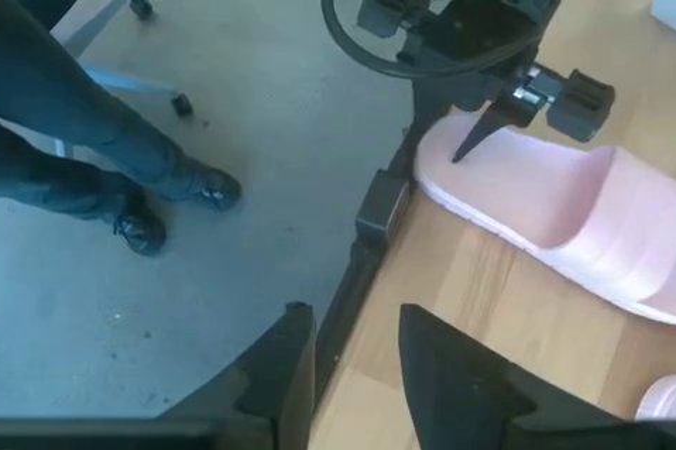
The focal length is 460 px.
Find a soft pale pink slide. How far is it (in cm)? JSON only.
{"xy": [553, 189], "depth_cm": 37.7}
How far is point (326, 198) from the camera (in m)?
1.22
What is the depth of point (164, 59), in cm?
135.2
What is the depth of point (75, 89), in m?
0.74
